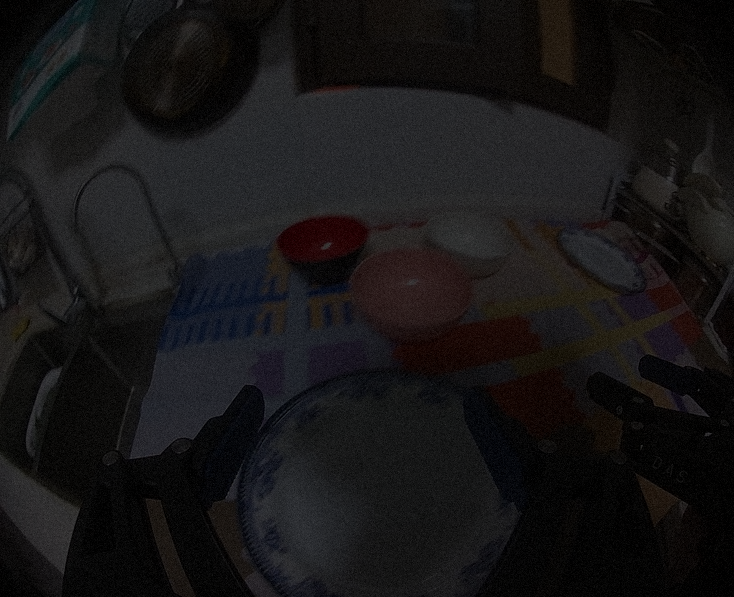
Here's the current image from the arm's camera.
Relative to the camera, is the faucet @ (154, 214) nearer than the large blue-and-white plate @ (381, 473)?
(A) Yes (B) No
B
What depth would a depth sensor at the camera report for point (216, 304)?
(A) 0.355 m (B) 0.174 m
A
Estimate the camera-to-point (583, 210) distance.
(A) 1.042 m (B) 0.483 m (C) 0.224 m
B
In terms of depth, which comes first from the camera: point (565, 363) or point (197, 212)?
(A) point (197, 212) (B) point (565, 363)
B
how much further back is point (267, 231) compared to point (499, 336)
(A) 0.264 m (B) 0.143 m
B
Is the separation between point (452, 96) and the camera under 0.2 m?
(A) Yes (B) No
B
